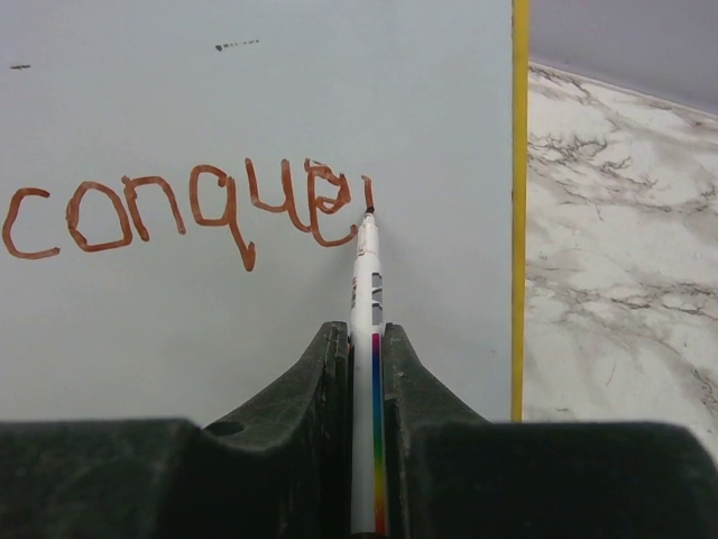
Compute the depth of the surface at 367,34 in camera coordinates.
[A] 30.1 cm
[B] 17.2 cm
B
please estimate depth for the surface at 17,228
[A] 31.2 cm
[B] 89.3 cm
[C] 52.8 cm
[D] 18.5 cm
D
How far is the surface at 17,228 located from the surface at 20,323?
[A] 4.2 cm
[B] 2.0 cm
A
